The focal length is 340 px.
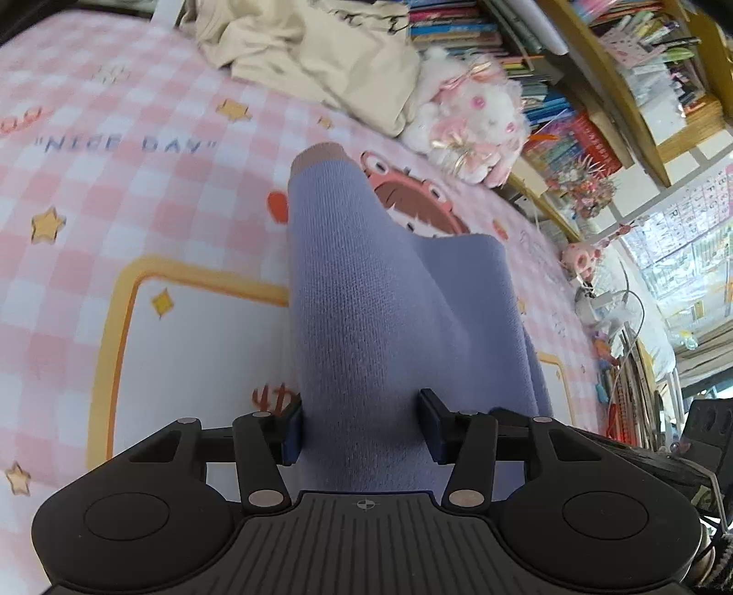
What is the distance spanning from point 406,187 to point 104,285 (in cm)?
32.2

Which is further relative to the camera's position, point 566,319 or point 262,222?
point 566,319

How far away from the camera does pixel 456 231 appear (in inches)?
15.63

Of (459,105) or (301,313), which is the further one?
(459,105)

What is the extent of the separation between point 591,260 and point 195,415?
0.770m

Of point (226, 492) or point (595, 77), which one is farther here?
point (595, 77)

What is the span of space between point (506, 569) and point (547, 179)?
0.742 m

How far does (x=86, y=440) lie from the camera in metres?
0.114

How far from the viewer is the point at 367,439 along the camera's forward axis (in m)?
0.125

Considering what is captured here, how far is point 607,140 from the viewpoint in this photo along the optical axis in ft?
1.701

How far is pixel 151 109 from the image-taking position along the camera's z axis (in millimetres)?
207

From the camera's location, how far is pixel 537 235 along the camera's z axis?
61.5 cm

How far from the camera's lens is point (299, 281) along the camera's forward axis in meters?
0.147

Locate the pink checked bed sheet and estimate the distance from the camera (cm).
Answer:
(115, 183), 17.0 cm

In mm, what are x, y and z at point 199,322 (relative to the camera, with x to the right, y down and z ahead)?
(-95, 4, 177)

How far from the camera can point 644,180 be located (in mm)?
555

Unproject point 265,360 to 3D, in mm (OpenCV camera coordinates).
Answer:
(-59, 26, 190)

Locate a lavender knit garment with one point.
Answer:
(367, 293)

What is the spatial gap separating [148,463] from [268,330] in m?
0.139
